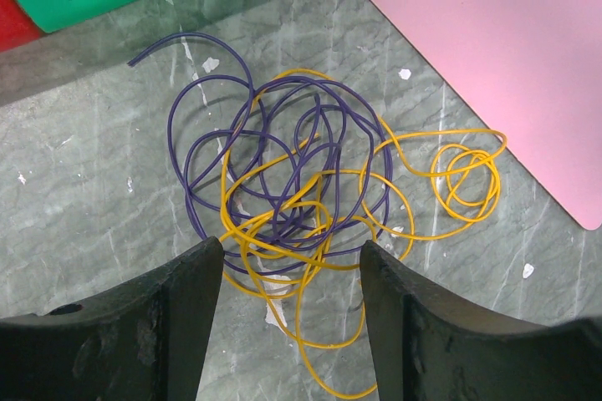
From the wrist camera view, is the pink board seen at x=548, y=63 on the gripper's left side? No.
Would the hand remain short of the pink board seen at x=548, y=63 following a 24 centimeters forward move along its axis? No.
